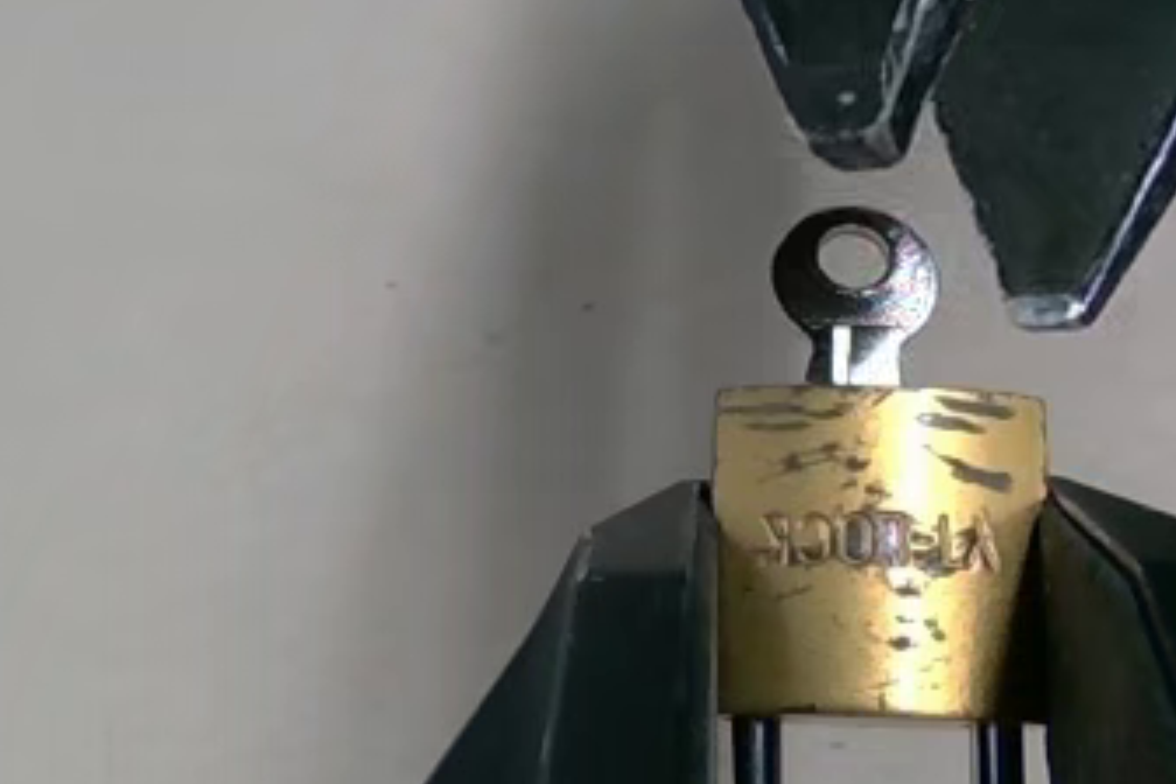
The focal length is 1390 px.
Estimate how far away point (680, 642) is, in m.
0.077
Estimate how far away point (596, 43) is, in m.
0.299
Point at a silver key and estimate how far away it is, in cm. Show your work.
Pixel: (859, 285)
Endpoints: (778, 295), (936, 295)
Apparent span = 936 - 778 = 158 px
Real span ≈ 1.1 cm
Depth = focal length · real span / apparent span = 1390 · 1.1 / 158 = 9.7 cm
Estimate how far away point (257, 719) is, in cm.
20.8
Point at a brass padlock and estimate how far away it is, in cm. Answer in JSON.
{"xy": [880, 554], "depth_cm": 8.7}
